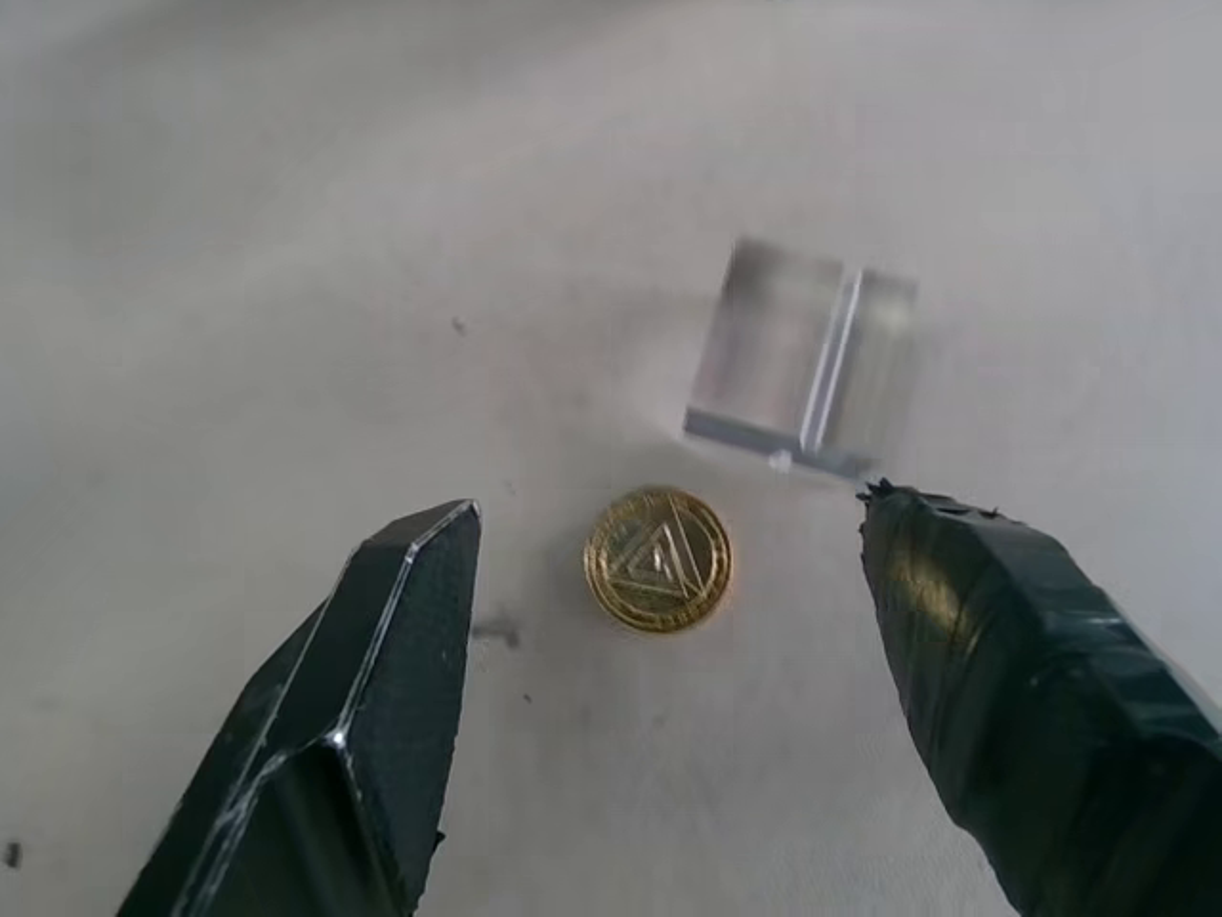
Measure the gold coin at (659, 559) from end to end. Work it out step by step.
Real size ~ 2.3 cm
Opposite edges: (585, 559), (730, 559)
Apparent size = 730 - 585 = 145 px
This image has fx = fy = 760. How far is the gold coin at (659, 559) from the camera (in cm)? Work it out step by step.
Distance from the camera = focal length * real size / apparent size = 760 * 2.3 / 145 = 12.1 cm
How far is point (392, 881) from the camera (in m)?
0.07
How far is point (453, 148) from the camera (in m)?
0.14
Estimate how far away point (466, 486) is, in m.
0.12
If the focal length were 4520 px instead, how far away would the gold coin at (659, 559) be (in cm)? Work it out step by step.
Distance from the camera = focal length * real size / apparent size = 4520 * 2.3 / 145 = 71.7 cm
